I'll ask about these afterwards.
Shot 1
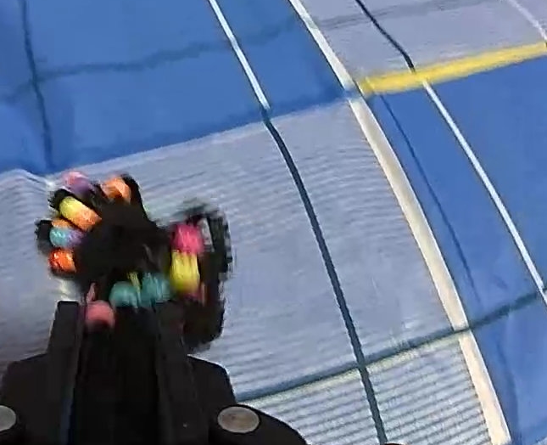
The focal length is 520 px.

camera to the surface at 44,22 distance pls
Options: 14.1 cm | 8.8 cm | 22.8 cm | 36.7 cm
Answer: 22.8 cm
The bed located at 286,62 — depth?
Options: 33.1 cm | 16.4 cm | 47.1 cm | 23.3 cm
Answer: 23.3 cm
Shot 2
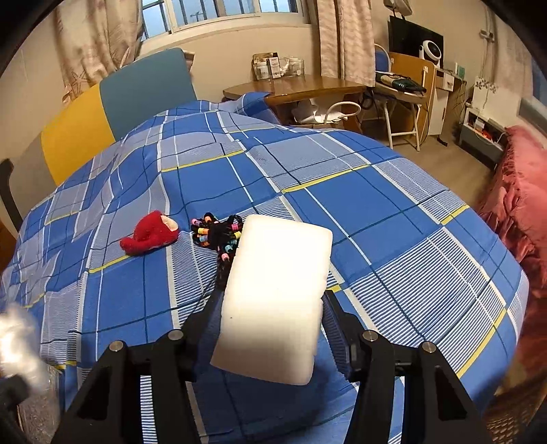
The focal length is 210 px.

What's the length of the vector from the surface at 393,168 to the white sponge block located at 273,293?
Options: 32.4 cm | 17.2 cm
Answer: 32.4 cm
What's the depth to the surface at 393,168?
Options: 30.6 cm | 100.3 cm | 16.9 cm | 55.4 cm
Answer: 30.6 cm
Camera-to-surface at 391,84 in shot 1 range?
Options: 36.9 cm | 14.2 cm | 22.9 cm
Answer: 22.9 cm
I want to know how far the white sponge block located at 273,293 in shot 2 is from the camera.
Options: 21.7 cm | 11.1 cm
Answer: 11.1 cm
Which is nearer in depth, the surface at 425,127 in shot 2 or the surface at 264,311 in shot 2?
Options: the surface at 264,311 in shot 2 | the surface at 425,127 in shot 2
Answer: the surface at 264,311 in shot 2
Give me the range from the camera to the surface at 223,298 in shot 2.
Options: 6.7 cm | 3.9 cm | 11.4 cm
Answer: 11.4 cm
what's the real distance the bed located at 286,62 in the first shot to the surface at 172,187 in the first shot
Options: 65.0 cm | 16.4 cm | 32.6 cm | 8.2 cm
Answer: 8.2 cm
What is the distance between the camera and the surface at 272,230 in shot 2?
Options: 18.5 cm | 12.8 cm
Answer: 12.8 cm
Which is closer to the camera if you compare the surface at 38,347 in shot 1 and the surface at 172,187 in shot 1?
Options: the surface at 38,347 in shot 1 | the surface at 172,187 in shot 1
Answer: the surface at 38,347 in shot 1
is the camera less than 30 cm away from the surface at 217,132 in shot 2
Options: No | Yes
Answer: No
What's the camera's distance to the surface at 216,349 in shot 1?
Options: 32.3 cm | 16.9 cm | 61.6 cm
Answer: 16.9 cm
